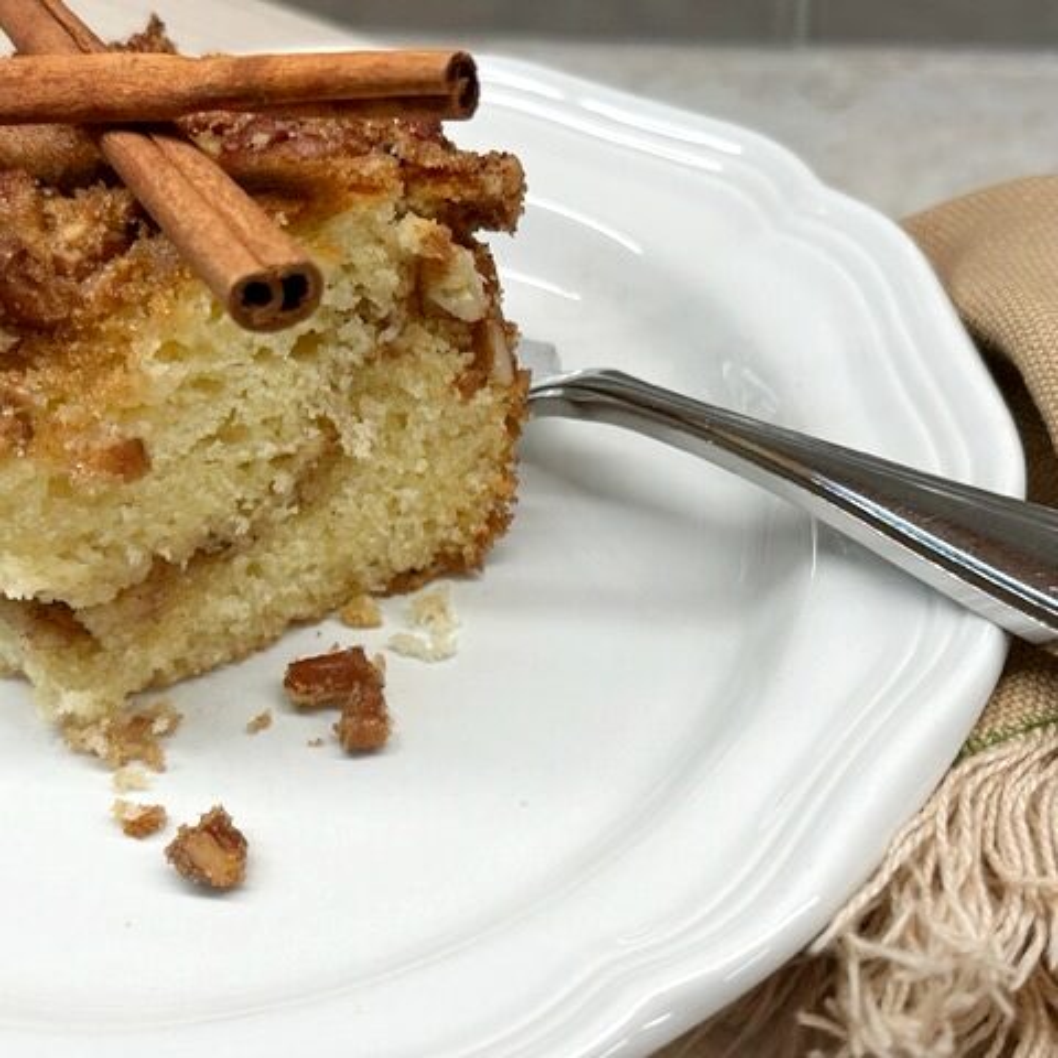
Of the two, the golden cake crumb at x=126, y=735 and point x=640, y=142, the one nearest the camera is the golden cake crumb at x=126, y=735.
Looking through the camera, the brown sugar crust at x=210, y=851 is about 32.6 cm away.
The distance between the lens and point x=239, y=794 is 34.2 cm.
